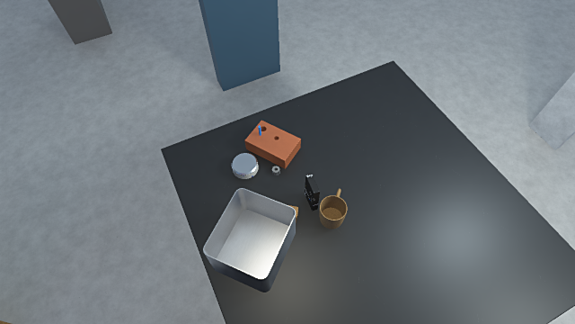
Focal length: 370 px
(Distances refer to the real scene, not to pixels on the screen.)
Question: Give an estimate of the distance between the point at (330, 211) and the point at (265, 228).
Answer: 0.203 meters.

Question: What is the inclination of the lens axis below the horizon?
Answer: 57°.

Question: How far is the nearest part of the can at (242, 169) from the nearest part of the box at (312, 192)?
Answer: 0.172 meters.

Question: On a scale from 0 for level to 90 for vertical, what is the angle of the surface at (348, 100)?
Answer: 0°.

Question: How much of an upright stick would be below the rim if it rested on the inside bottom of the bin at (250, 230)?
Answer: 0.131 meters.

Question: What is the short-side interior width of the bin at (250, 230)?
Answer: 0.175 meters.

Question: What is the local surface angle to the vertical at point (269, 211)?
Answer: 0°.

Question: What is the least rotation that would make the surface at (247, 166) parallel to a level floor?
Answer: 0°.

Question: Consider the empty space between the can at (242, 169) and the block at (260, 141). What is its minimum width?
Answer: 0.024 meters.

